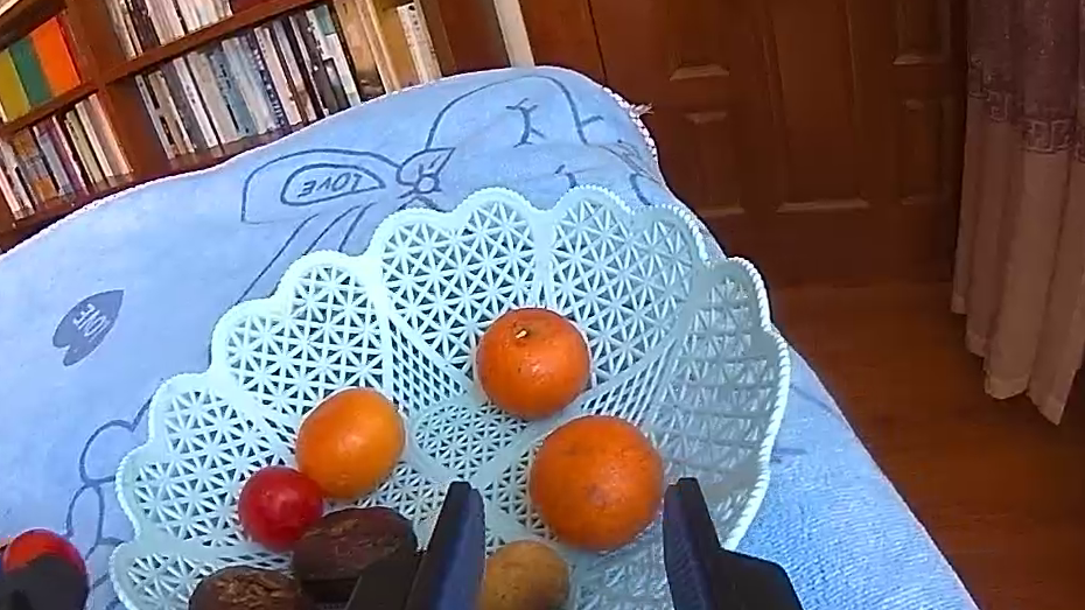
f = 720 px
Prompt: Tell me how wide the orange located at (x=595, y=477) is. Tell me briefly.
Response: I'd estimate 37 mm.

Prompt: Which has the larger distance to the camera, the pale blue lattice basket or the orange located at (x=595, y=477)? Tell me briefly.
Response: It would be the pale blue lattice basket.

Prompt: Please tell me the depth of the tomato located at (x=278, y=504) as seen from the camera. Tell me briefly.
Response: I'd say 210 mm.

